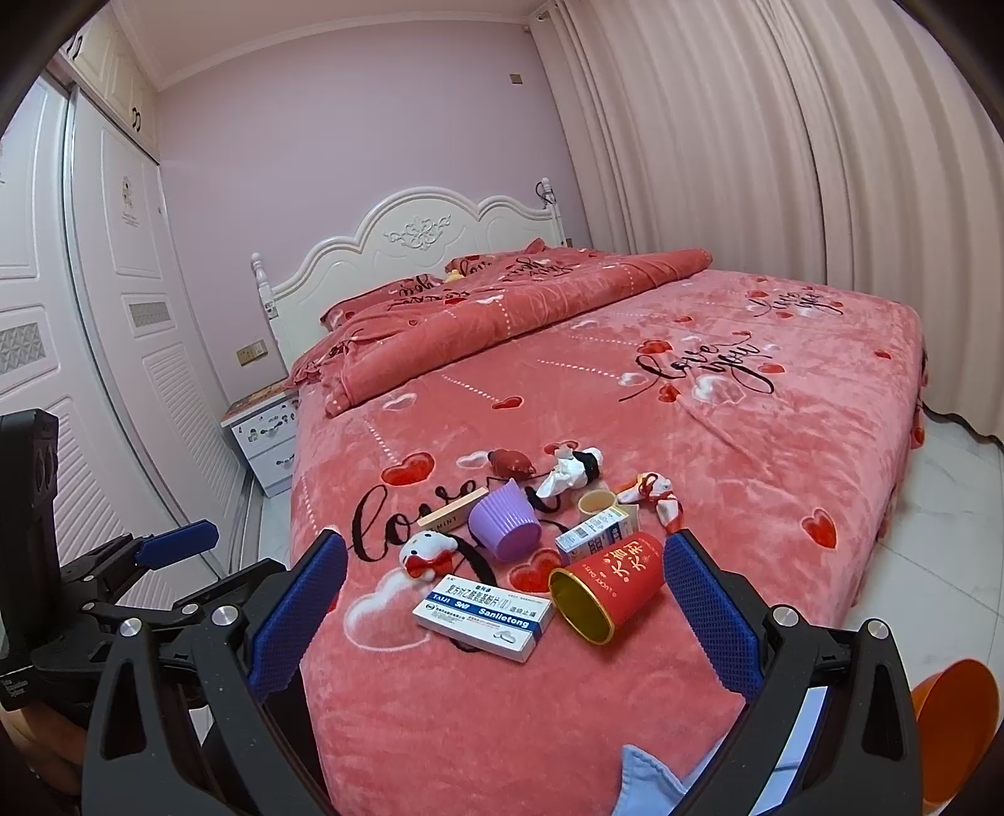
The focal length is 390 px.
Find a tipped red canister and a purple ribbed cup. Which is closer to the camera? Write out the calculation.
Tipped red canister: pixel (606, 587), depth ≈ 24.6 cm
Purple ribbed cup: pixel (506, 525), depth ≈ 35.7 cm
Compare the depths: 24.6 < 35.7
Closer: tipped red canister
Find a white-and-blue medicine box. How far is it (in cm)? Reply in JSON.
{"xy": [484, 617], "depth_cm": 29.1}
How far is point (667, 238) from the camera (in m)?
1.860
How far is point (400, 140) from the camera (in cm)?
173.4
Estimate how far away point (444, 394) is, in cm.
84.8
